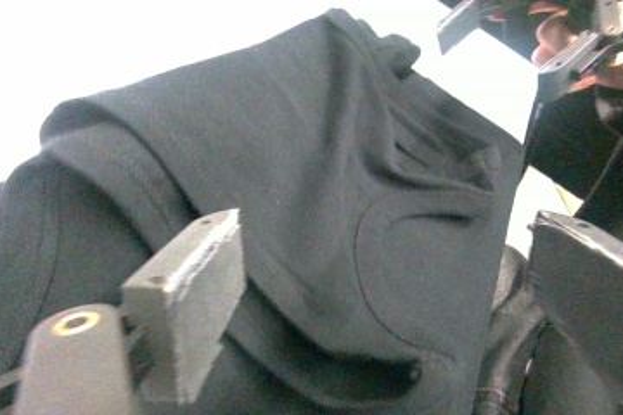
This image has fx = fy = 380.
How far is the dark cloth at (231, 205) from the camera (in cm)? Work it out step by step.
Physical span ≈ 24.4 cm
Endpoints: (25, 166), (499, 257)
Apparent span = √((499 − 25)² + (257 − 166)²) = 483 px
Depth = focal length × physical span / apparent span = 380 × 24.4 / 483 = 19.2 cm
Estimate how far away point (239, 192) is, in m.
0.169
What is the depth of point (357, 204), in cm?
22.2
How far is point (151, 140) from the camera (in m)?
0.142
